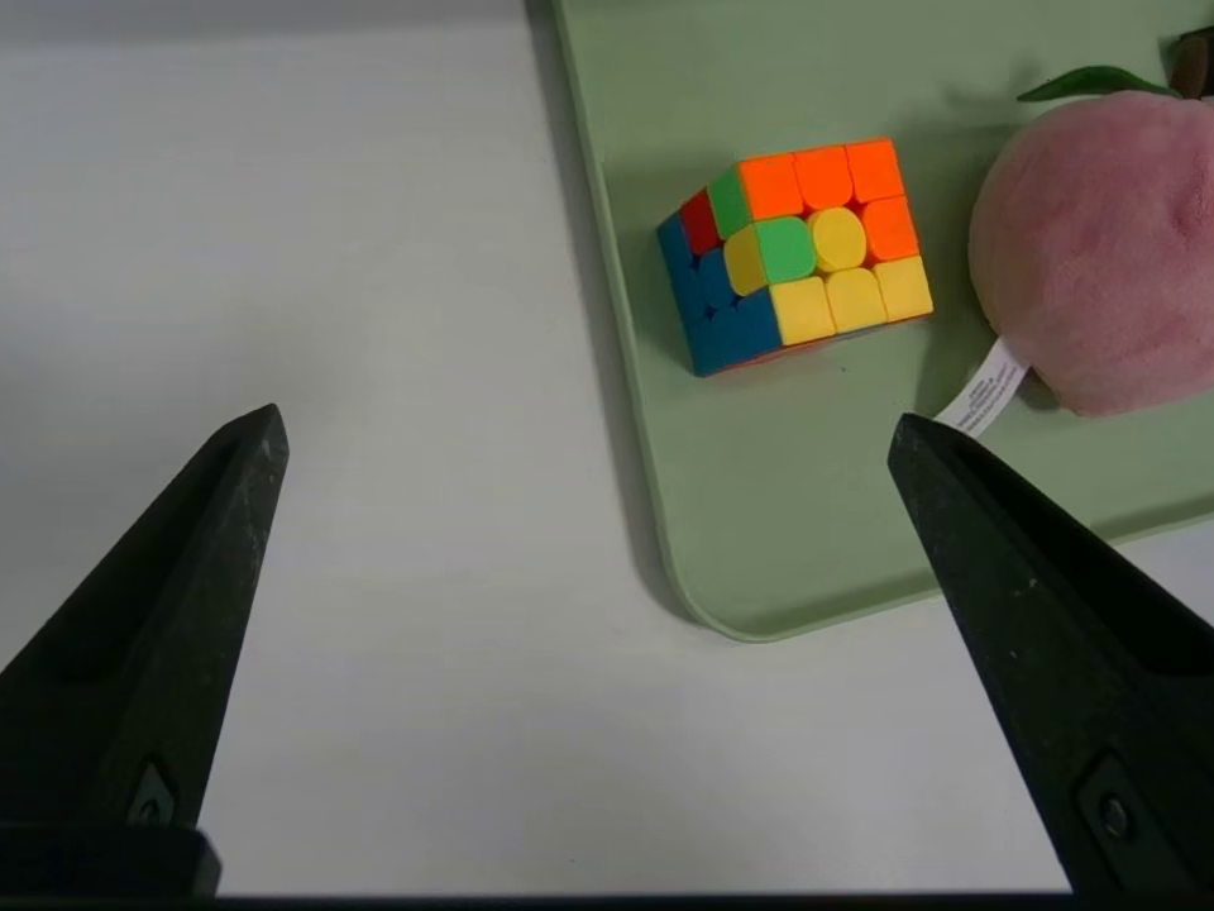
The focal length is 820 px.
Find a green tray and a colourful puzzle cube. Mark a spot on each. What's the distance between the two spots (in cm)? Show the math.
Green tray: at (722, 80), depth ≈ 29.7 cm
Colourful puzzle cube: at (790, 242), depth ≈ 23.5 cm
Gap across the image ≈ 7.6 cm
Depth gap = 29.7 - 23.5 = 6.2 cm
Distance = √(gap across the image² + depth gap²) = √(7.6² + 6.2²) = 9.8 cm
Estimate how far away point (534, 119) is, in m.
0.280
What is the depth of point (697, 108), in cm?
29.4
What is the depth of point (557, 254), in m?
0.279
